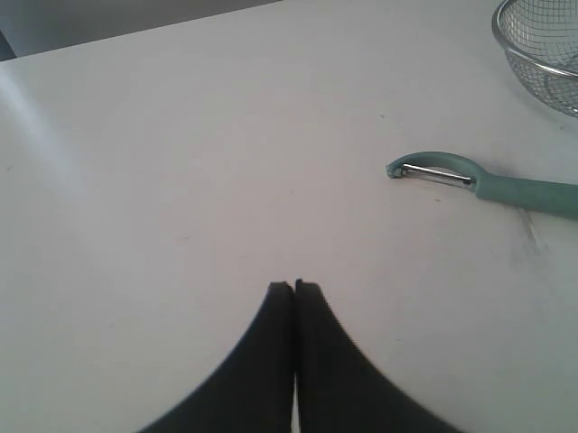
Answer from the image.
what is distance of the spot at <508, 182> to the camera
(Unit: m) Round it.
Estimated at 0.29 m.
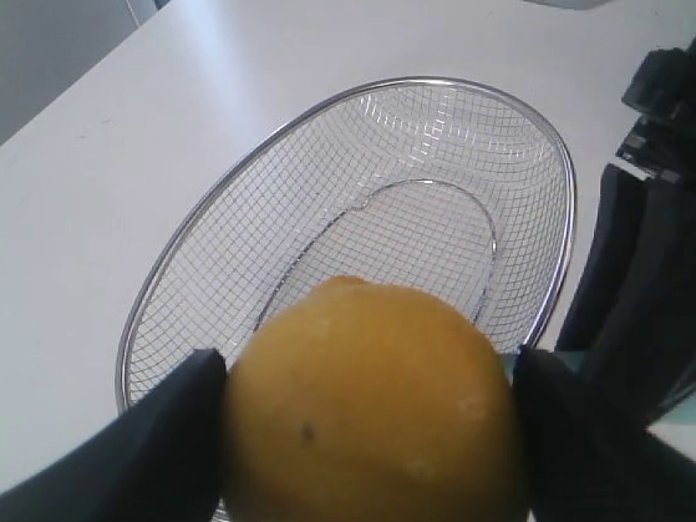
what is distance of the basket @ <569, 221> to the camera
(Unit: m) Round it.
Estimated at 0.33 m.
